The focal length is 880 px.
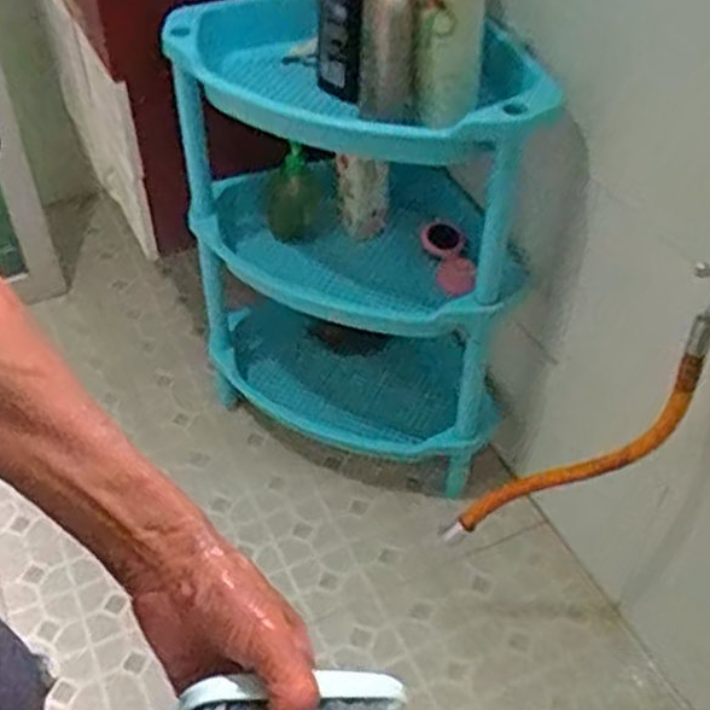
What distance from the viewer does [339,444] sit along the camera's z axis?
4.724 ft

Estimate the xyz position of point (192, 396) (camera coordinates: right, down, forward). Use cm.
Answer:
(-30.6, 7.8, 164.7)

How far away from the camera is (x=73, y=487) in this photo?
17.47 inches

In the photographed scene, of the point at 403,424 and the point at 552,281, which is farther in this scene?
the point at 403,424

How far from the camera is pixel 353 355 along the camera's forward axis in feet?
4.678

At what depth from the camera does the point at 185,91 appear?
1.118m

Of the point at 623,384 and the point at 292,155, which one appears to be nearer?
the point at 623,384

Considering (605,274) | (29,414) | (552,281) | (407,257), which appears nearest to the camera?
(29,414)

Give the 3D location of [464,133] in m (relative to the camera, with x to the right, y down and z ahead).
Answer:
(0.121, -0.245, 0.974)

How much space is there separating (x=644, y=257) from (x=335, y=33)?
449mm

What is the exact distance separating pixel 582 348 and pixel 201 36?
65.1 centimetres

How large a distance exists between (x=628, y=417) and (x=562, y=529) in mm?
271

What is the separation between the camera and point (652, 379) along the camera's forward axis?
111.8cm

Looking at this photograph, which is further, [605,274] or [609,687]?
[609,687]

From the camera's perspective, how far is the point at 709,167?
35.40 inches

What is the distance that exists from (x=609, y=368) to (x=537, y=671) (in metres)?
0.447

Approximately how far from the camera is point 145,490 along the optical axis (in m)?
0.454

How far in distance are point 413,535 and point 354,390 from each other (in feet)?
0.829

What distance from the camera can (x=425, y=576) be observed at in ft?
4.506

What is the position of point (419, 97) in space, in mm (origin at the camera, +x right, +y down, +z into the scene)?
(73, -292, 993)

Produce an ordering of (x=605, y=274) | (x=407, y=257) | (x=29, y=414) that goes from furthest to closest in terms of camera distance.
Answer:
(x=407, y=257) → (x=605, y=274) → (x=29, y=414)

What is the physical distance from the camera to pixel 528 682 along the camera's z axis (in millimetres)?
1259

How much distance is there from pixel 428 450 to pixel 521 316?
0.872 feet
